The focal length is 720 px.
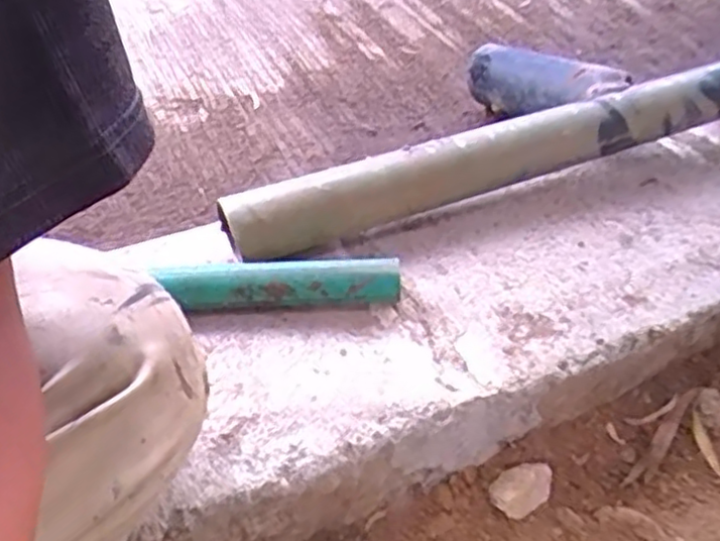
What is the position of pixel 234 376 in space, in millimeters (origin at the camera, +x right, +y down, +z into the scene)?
(-84, 71, 483)

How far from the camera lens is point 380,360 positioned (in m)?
0.499

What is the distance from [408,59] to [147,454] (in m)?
0.746

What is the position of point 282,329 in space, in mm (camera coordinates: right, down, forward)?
(-55, 42, 516)

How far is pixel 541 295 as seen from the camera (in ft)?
1.830

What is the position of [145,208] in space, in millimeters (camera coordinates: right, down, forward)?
(-213, -62, 722)

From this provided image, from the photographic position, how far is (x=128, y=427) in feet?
1.062

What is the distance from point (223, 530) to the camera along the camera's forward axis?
0.428 meters

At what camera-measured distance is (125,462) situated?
1.059ft

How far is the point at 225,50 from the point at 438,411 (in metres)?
0.645

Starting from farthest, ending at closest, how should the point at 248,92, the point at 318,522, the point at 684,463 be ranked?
1. the point at 248,92
2. the point at 684,463
3. the point at 318,522

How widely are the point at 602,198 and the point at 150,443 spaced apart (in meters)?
0.500

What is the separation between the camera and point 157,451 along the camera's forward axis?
1.099ft

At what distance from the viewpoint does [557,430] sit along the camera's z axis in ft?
1.805

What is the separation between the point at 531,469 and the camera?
50.9 centimetres

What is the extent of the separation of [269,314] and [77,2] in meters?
0.309

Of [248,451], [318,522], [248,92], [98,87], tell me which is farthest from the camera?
[248,92]

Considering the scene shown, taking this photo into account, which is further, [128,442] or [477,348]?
[477,348]

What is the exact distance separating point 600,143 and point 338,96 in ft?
1.146

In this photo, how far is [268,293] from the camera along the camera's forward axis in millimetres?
513

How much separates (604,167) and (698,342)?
206 mm

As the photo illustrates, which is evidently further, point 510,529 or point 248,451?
point 510,529

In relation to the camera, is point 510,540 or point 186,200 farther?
point 186,200
